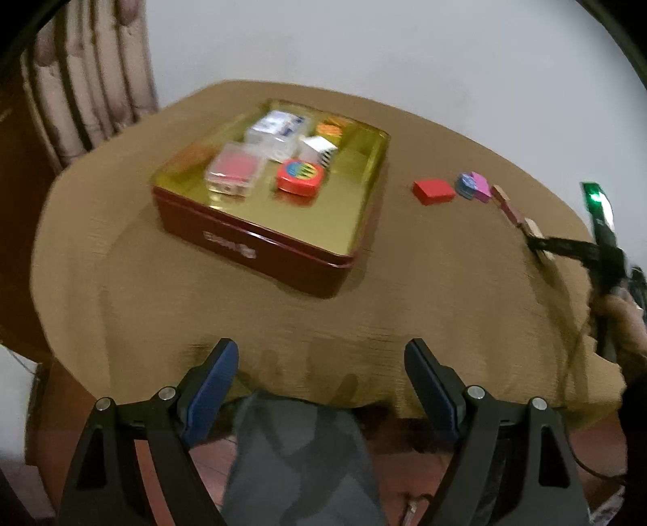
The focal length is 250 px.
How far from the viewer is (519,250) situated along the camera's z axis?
292 millimetres

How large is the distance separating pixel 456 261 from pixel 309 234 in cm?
16.6

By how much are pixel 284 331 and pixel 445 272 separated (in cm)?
17.6

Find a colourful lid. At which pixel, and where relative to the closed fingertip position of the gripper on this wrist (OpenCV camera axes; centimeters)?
[299,178], offset (-2.3, -13.5, 11.4)

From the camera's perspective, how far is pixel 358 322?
196mm

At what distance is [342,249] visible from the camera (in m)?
0.228

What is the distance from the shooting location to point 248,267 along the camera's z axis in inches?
7.77

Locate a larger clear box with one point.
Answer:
(279, 130)

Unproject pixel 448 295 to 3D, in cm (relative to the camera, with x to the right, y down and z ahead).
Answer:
(12.6, 2.1, 22.6)

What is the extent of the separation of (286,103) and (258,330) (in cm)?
30.6

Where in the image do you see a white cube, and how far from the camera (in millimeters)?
[319, 148], 262 millimeters

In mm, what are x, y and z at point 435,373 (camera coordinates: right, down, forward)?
(42, 36, 80)

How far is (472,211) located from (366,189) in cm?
17.4

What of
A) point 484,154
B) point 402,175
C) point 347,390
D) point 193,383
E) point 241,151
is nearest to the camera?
point 193,383

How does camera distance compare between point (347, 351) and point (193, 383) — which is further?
point (347, 351)

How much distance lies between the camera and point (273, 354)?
0.560 feet

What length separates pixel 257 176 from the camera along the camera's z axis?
9.96 inches

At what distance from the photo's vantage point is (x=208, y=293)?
18.0cm

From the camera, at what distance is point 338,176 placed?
28.3 cm

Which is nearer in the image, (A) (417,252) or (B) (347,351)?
(B) (347,351)

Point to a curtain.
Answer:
(92, 73)
